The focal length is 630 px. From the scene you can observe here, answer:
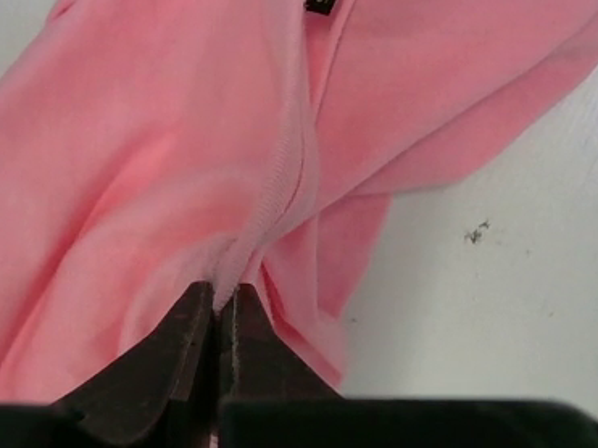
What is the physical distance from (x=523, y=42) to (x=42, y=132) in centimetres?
14.9

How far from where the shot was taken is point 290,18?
6.98 inches

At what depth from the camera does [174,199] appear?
0.595 ft

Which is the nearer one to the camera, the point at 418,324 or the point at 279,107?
the point at 279,107

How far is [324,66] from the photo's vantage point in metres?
0.192

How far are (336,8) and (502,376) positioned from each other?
14.3cm

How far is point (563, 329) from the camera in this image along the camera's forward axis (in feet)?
0.764

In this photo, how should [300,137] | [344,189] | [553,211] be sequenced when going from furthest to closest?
1. [553,211]
2. [344,189]
3. [300,137]

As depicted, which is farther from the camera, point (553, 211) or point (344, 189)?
point (553, 211)

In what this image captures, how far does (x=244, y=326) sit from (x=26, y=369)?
117 mm

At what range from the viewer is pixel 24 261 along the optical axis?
0.640 ft

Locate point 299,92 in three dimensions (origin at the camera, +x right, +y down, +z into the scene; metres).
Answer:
(0.000, -0.037, 0.178)

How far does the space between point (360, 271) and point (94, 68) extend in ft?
0.369

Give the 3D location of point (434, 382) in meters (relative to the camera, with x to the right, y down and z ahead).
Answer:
(0.050, 0.059, 0.237)

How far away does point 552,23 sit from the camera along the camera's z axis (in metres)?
0.189

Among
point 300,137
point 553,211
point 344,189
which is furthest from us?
point 553,211

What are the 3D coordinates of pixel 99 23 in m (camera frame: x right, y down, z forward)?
(-0.063, -0.063, 0.192)

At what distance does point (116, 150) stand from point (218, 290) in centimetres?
7.8

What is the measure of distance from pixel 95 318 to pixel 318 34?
0.356 feet

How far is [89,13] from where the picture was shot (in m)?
0.191

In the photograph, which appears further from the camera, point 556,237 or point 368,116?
point 556,237

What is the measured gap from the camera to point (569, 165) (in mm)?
221

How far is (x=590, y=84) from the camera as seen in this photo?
215mm
